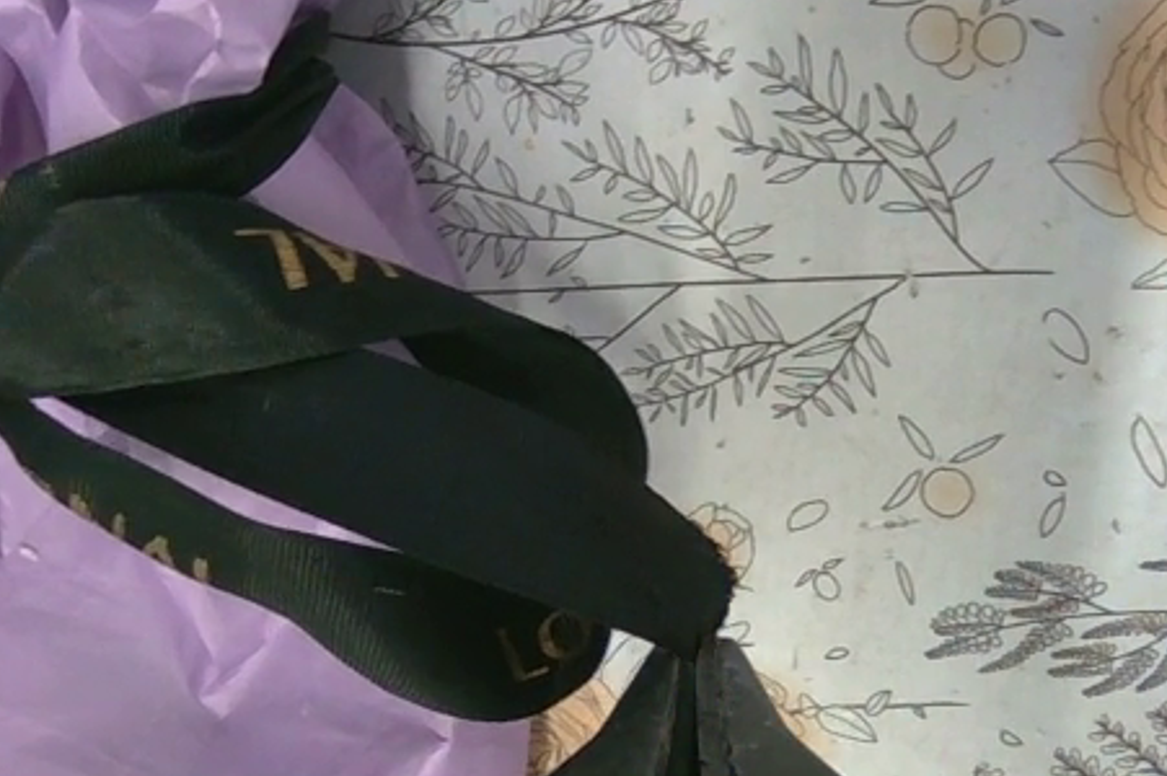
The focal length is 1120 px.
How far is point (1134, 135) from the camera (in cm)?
18.1
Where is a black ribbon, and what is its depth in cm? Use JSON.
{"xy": [109, 288], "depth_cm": 14.6}
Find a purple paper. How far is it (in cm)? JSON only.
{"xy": [34, 697], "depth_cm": 19.4}
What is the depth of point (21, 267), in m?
0.147
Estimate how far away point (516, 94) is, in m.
0.199
